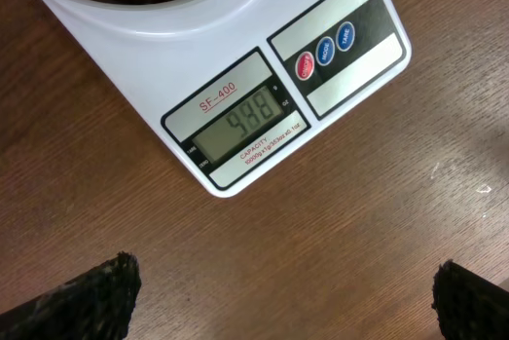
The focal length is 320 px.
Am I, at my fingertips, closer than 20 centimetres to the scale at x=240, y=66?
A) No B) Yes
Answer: B) Yes
